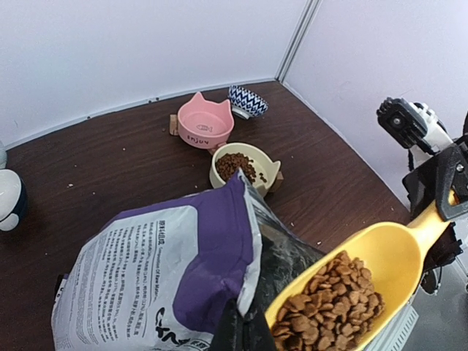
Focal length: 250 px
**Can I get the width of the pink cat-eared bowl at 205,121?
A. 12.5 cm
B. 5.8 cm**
A. 12.5 cm

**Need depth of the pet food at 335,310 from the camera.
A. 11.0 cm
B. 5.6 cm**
A. 11.0 cm

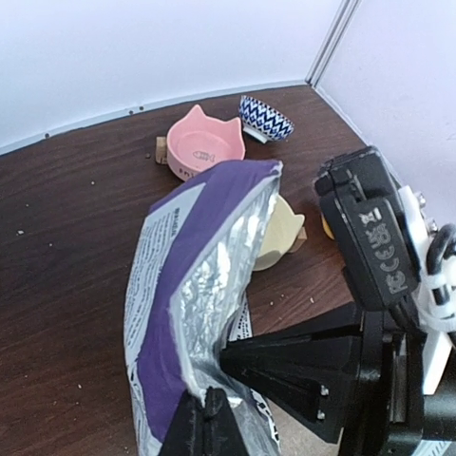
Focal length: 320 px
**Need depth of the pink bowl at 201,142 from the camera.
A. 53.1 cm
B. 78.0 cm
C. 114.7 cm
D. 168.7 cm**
A. 53.1 cm

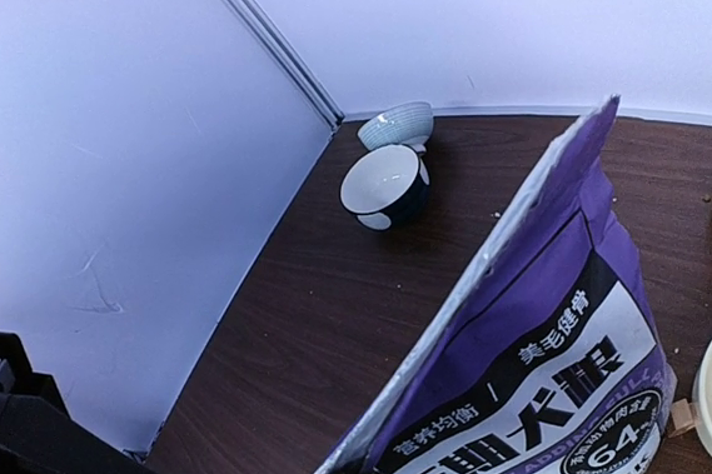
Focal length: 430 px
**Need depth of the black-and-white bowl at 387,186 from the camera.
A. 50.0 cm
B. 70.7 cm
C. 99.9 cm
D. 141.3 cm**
A. 50.0 cm

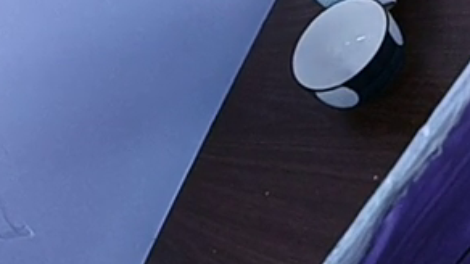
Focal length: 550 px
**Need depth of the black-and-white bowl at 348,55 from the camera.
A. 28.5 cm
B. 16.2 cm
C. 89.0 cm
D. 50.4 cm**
D. 50.4 cm

